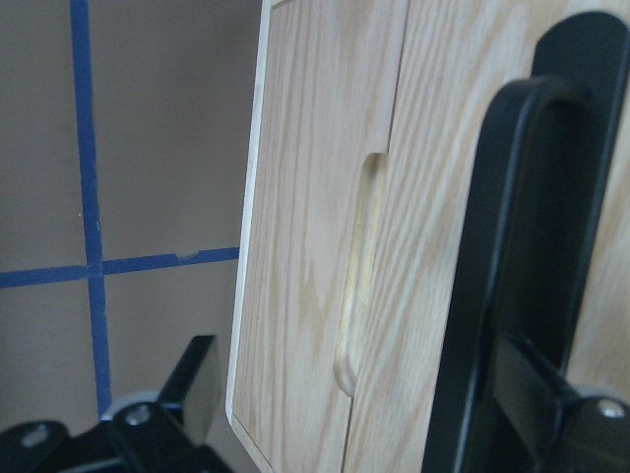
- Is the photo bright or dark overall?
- Fairly bright, with soft lighting
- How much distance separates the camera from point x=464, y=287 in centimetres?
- 14.4 centimeters
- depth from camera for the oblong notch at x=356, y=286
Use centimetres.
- 23.4 centimeters
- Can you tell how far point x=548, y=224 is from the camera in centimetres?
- 14.2 centimeters
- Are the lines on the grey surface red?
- No, they're blue
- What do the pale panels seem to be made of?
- They seem to be made of light wood with visible grain.
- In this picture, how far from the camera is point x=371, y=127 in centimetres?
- 21.9 centimeters
